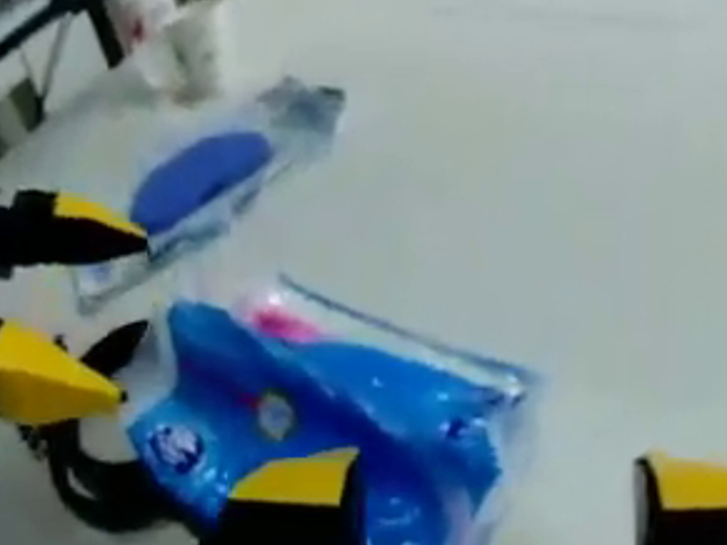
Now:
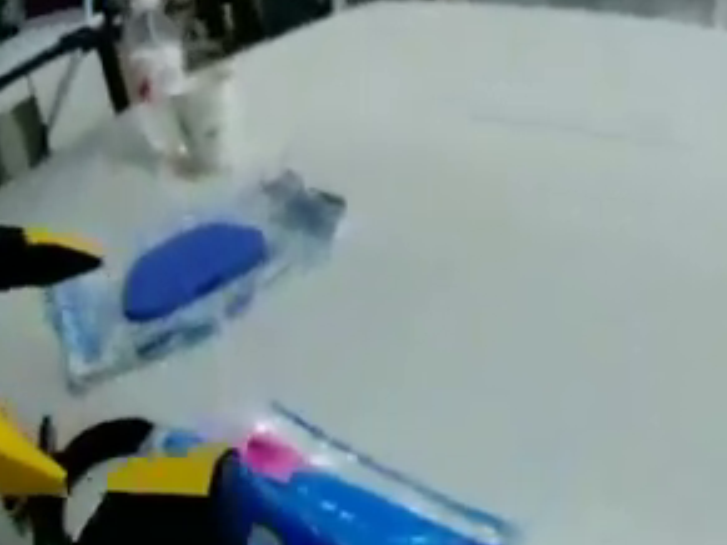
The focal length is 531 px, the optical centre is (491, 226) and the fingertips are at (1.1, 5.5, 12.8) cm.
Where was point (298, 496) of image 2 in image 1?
[312, 363]
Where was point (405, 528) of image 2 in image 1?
[424, 384]
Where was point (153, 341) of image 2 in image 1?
[160, 250]
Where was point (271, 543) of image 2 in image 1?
[284, 412]
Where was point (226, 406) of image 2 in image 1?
[235, 288]
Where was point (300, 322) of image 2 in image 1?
[305, 209]
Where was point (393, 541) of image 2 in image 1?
[412, 398]
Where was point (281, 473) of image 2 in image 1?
[292, 344]
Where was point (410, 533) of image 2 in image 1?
[431, 390]
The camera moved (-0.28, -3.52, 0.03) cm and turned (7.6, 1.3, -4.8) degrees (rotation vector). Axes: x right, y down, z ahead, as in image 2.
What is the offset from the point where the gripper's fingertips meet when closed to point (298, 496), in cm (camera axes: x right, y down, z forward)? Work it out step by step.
Same point in image 1: (312, 363)
Lens distortion: too large to triangulate
Estimated depth ≈ 15.9 cm
Right of the camera ≈ -6.7 cm
Down from the camera ≈ 9.4 cm
From the fingertips = (right, down, depth) - fingertips = (-6.7, 9.4, 15.9) - (1.1, 5.5, 12.8) = (-7.8, 3.9, 3.1) cm
Would the fingertips close on that exact spot? no
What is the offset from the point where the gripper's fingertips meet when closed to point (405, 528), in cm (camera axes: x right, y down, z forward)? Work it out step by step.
Same point in image 1: (424, 384)
Lens distortion: too large to triangulate
Estimated depth ≈ 17.3 cm
Right of the camera ≈ -3.2 cm
Down from the camera ≈ 11.3 cm
From the fingertips = (right, down, depth) - fingertips = (-3.2, 11.3, 17.3) - (1.1, 5.5, 12.8) = (-4.3, 5.8, 4.5) cm
Would the fingertips close on that exact spot? no
